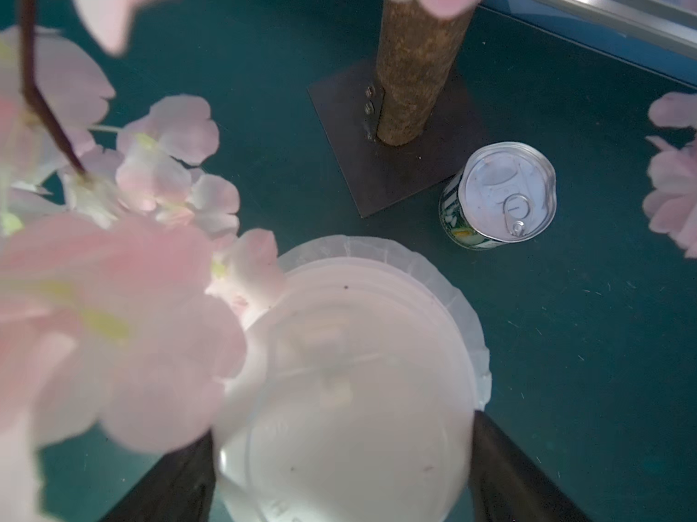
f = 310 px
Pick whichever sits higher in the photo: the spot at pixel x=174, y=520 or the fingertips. the fingertips
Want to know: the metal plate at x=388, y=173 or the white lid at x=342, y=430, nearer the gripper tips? the white lid
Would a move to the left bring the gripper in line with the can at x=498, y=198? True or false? false
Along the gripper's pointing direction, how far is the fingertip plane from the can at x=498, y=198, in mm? about 179 millimeters
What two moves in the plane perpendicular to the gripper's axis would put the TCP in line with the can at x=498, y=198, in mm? 128 millimeters right, 24 millimeters up
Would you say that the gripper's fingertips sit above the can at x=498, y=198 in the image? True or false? false
